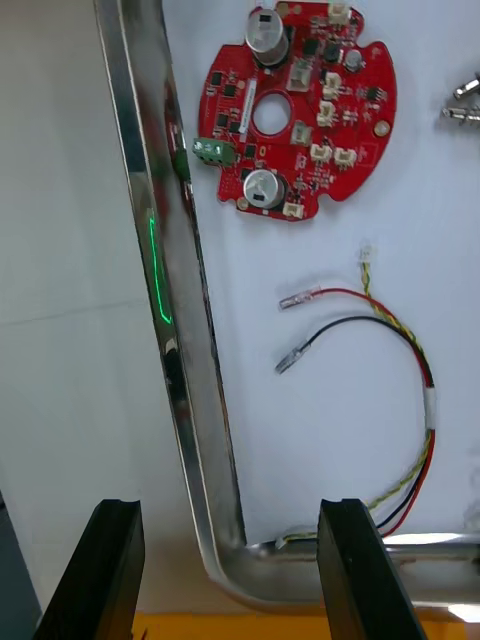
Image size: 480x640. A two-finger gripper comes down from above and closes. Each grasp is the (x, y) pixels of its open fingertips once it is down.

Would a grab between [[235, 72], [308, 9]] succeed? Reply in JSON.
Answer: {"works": true}

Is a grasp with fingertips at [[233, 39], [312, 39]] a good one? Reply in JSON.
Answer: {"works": true}

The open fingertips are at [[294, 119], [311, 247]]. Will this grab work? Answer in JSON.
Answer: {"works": false, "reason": "slips"}

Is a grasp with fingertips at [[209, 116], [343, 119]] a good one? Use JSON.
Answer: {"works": false, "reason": "misses"}

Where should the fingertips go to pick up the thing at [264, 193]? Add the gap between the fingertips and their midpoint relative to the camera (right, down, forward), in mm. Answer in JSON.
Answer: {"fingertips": [[253, 230], [284, 150]], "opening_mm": 38, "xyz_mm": [17, -60, 183]}

